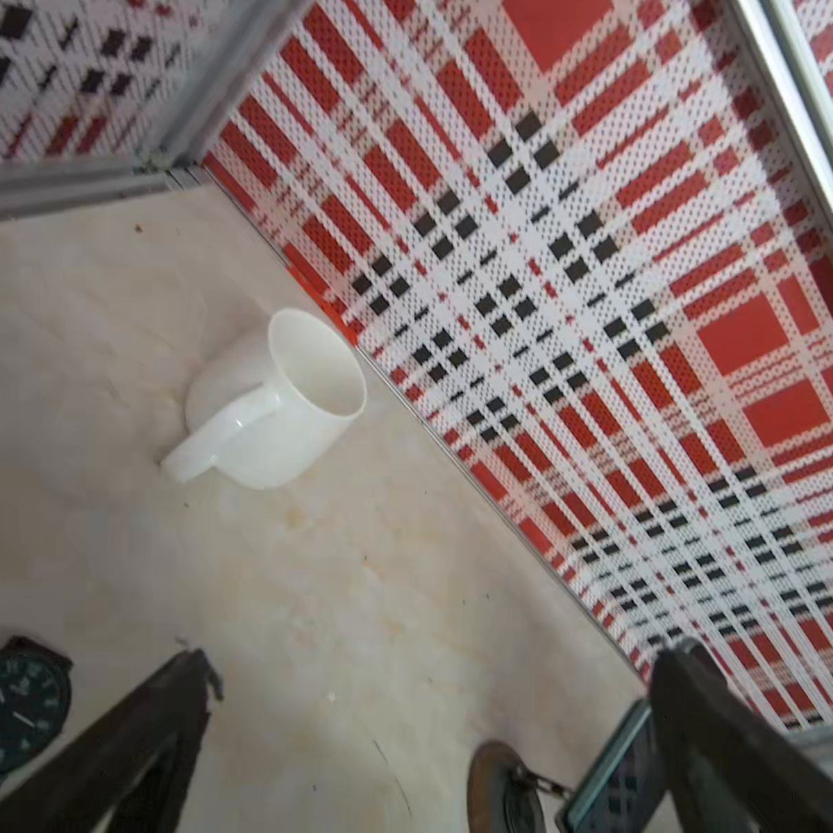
How far left/right must the TCP travel to sit in line with the white mug at x=278, y=397? Report lengths in cm. Roughly is fine. Format: JSON Positive means right.
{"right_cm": -8}
tell me up or down in the wrist image to point at the black wristwatch at x=0, y=713
Format: JSON
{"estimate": "down"}
How far left or right should I steer the arm to line up with the black wristwatch at x=0, y=713? Report lengths in cm. Roughly is fine. Format: JSON Count right as positive.
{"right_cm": -16}
How much more forward travel do the fingers need to be level with the black wristwatch at x=0, y=713? Report lengths in cm. Roughly is fine. Format: JSON
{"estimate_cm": 4}
With 30 cm more along my pointing direction, would I still be short of the white mug at x=278, y=397? Format: JSON
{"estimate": false}
